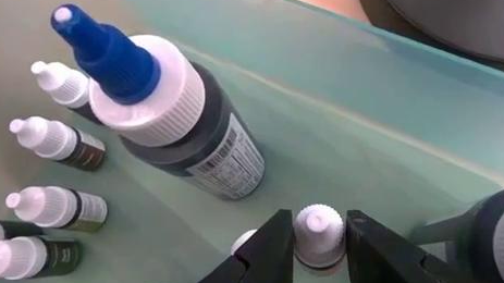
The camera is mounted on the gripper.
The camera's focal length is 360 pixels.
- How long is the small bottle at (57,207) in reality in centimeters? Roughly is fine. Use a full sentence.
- The actual length of the small bottle at (57,207) is close to 5 cm.
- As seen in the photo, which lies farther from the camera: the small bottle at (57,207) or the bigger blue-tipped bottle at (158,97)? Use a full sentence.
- Of the small bottle at (57,207) and the bigger blue-tipped bottle at (158,97), the one with the larger depth is the small bottle.
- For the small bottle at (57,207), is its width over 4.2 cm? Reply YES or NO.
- NO
